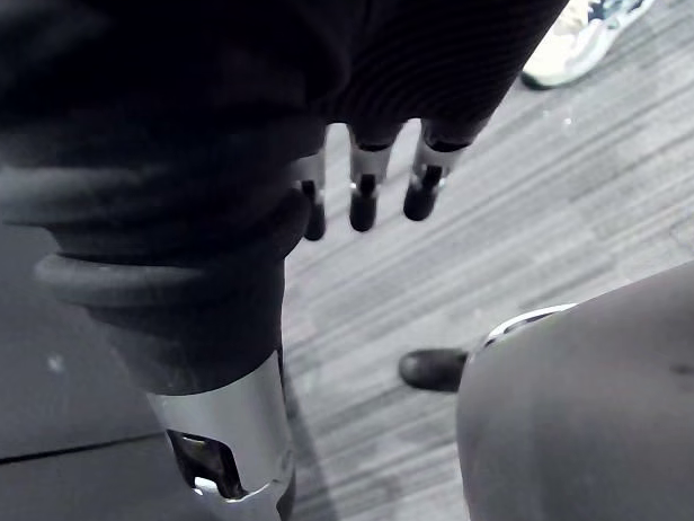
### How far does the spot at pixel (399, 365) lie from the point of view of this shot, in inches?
21.5 in

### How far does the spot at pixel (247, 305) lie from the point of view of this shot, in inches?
2.4 in

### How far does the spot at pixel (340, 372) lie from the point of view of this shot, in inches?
22.8 in

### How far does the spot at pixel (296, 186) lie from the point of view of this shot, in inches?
2.7 in

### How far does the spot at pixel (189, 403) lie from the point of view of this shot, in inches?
2.5 in

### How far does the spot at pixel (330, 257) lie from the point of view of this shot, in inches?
24.8 in

